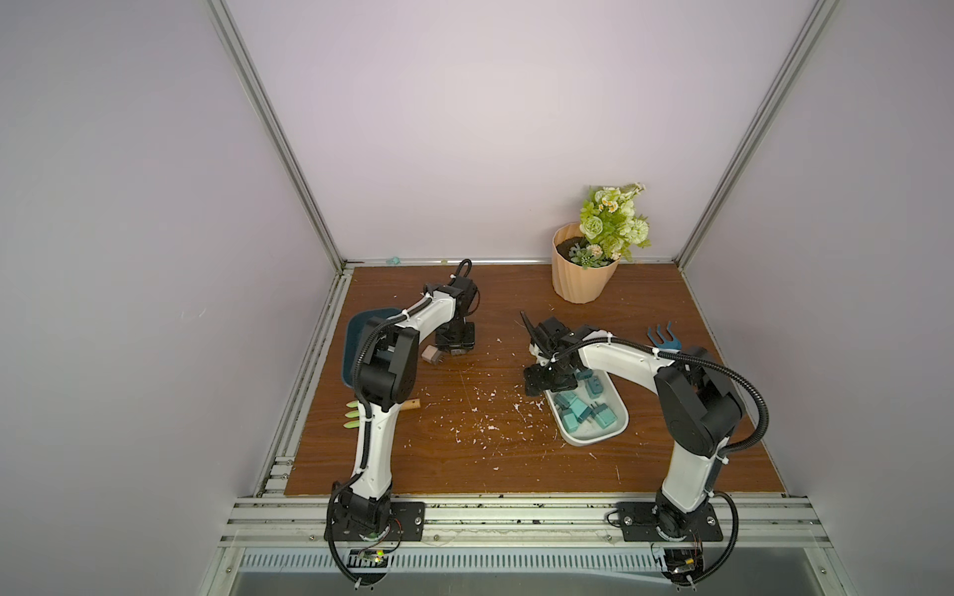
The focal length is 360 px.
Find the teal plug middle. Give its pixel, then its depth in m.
(580, 410), 0.870 m
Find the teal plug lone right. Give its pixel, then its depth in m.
(594, 387), 0.891 m
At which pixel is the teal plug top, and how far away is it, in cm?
(570, 421), 84.2 cm
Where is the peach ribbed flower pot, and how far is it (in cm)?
(573, 282), 103.4 cm
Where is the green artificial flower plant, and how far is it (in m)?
(610, 222), 0.943 m
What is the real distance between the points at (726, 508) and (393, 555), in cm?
66.3
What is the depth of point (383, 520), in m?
0.678
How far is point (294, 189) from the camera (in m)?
1.004
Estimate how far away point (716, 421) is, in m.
0.493
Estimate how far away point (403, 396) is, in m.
0.597
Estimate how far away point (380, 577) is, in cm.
69.6
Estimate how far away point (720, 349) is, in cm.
107.1
